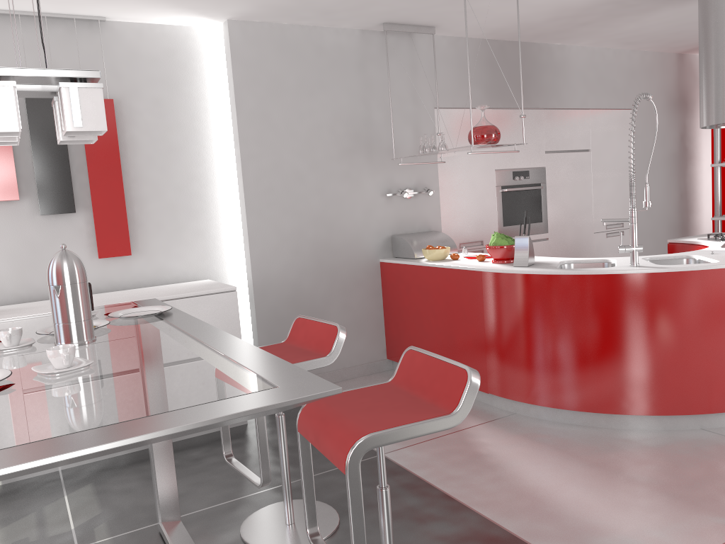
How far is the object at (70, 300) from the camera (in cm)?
180.6
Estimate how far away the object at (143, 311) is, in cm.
222.3
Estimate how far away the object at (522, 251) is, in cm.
377.8
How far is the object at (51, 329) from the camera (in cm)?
200.0
